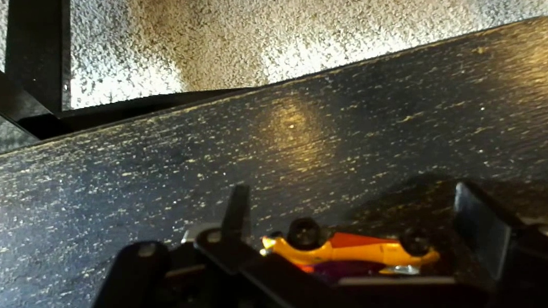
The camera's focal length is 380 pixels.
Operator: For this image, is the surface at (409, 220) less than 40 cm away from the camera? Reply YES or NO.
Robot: YES
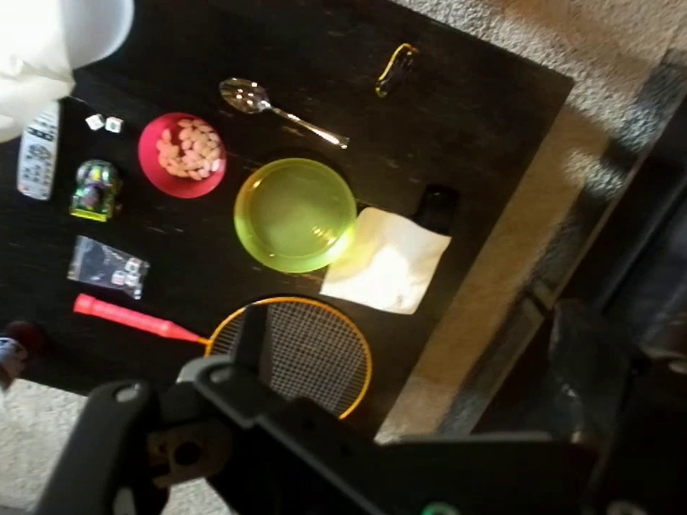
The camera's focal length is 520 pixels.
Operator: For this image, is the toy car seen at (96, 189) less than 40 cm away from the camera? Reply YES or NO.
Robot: NO
